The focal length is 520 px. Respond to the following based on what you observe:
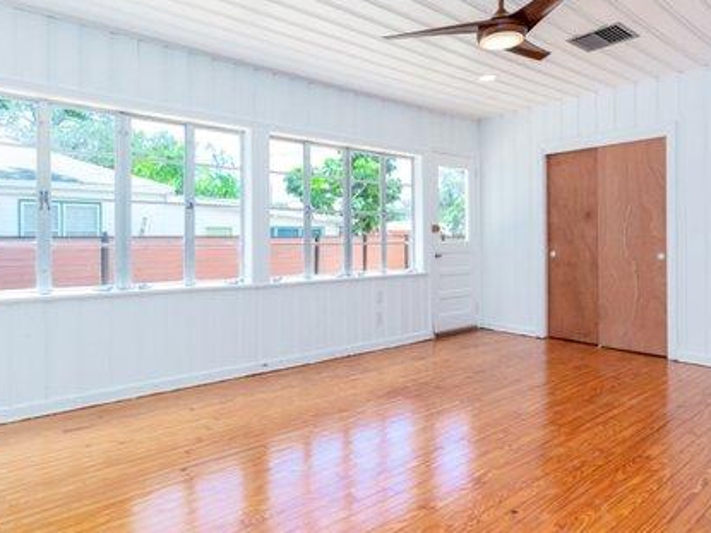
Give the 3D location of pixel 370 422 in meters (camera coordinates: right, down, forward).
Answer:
(0.10, 1.00, 3.39)

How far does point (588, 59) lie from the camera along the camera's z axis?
14.3 feet

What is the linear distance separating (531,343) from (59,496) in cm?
472

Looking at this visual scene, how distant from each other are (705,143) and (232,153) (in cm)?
429

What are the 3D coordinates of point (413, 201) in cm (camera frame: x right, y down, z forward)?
(68, -77, 604)

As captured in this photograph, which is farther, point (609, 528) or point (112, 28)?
point (112, 28)

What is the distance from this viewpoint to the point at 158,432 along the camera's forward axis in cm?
323

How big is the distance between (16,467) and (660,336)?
5.34 metres

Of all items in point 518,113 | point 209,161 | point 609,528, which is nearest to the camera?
point 609,528

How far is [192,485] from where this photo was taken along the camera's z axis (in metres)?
2.55

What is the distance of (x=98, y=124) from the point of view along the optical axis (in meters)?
3.79

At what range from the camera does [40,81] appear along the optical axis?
3423mm

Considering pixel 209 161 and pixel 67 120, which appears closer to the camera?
pixel 67 120

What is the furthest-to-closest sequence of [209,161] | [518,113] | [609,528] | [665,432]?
[518,113] > [209,161] > [665,432] > [609,528]

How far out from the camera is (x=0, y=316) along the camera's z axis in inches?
132

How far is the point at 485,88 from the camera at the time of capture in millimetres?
5169

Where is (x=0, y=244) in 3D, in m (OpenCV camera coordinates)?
(-2.38, -0.15, 3.45)

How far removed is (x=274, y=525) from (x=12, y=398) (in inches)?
89.4

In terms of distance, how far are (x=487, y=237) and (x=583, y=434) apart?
3.74 m

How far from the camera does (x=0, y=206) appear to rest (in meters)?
3.42

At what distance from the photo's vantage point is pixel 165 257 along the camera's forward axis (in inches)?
163

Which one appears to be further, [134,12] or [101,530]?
[134,12]

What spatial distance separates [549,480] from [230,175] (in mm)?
3364
